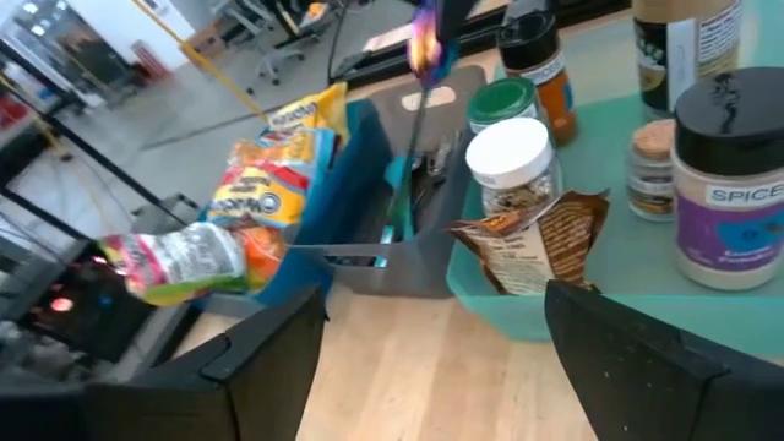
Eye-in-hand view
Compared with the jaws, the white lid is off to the right.
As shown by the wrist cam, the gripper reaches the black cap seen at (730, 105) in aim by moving up.
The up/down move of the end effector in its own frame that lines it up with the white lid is 0.019 meters up.
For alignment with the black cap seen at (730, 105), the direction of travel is right.
